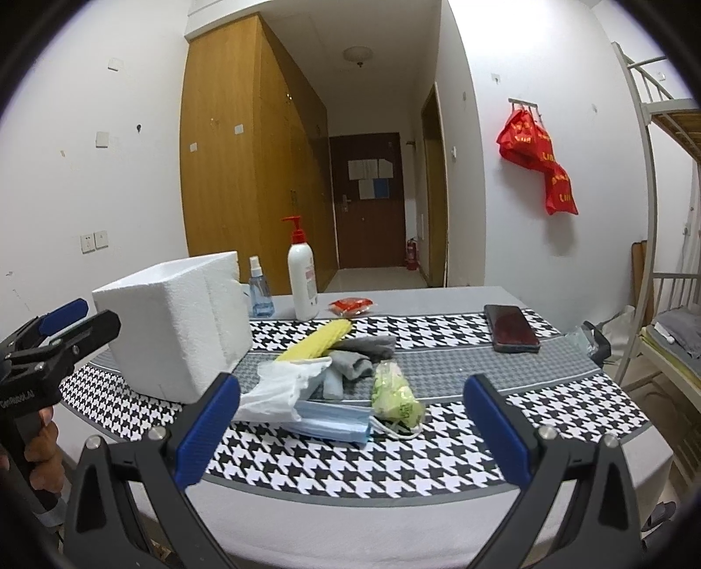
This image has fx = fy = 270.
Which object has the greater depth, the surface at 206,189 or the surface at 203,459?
surface at 206,189
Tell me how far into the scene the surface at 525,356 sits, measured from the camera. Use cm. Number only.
32.1
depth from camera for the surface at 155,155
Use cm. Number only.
113.0
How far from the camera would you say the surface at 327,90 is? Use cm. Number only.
275.8
